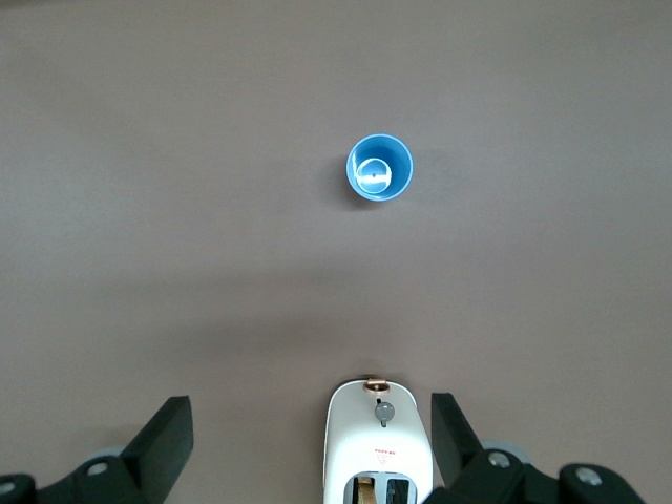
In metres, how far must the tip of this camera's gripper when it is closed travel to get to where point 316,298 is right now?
0.47

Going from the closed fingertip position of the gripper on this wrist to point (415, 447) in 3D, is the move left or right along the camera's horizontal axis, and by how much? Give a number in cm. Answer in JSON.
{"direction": "right", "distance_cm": 10.2}

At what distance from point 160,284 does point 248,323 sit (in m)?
0.15

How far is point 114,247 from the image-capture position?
2.068 feet

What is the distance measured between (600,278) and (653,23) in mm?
375

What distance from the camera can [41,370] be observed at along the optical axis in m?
0.66

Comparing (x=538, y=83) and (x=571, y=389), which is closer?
(x=538, y=83)

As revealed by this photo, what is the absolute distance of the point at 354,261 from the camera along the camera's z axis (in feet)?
2.05

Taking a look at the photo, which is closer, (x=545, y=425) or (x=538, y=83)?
(x=538, y=83)

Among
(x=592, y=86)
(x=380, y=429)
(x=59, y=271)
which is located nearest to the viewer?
(x=380, y=429)

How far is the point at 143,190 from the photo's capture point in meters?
0.62

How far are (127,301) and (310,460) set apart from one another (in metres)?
0.39

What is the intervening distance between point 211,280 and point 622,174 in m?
0.65

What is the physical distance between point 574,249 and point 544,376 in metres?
0.20

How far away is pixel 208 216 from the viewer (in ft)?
2.04

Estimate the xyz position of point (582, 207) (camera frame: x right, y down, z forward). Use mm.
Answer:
(368, -70, 610)

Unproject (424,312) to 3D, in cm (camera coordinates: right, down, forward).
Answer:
(13.4, 9.1, 63.2)

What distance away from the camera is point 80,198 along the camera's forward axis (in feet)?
2.04

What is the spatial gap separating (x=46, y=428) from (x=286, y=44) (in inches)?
28.57

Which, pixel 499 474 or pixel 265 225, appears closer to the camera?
pixel 499 474

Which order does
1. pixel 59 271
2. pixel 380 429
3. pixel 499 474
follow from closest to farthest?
1. pixel 499 474
2. pixel 380 429
3. pixel 59 271

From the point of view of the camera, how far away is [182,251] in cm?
62.9

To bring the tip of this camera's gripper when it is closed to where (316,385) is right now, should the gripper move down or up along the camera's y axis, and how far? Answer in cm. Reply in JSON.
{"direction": "down", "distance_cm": 15.1}

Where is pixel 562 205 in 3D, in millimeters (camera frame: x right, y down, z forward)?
(338, -73, 611)

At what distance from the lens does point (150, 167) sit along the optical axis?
617 mm

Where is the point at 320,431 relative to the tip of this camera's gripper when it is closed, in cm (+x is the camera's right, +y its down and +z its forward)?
(-1.8, 22.8, 49.3)

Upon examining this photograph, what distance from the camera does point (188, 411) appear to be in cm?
15.2
